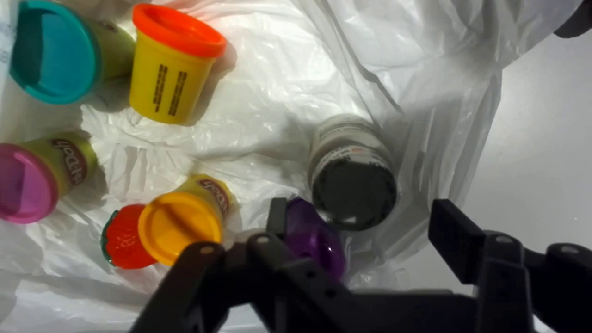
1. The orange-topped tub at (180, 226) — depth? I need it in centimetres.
Depth: 21 centimetres.
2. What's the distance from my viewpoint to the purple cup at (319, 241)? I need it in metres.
That's 0.19 metres.
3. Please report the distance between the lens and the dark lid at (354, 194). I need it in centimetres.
It's 16 centimetres away.
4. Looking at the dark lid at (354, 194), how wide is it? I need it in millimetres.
It's about 38 millimetres across.
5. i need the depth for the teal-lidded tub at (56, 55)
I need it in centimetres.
18 centimetres from the camera.
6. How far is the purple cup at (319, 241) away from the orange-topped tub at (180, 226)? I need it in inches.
approx 3 inches
